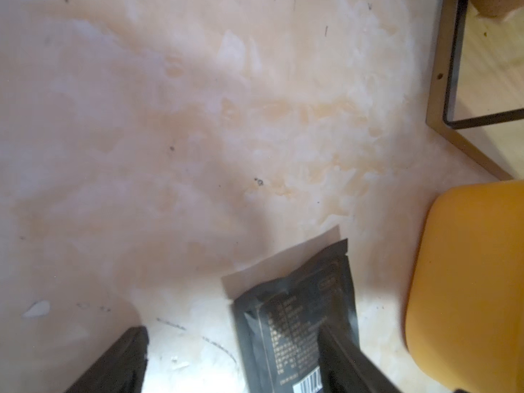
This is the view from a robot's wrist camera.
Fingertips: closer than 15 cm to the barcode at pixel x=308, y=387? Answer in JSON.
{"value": true}
